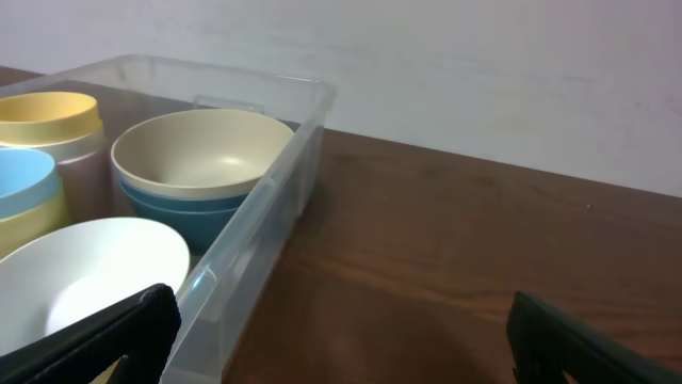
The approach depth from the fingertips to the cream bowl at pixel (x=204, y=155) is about 31.2cm.
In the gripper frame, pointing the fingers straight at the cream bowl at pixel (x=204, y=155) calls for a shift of 15.9cm left and 5.9cm down.
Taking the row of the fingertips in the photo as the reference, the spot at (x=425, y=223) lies above it.
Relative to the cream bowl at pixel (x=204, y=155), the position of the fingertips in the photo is lower.
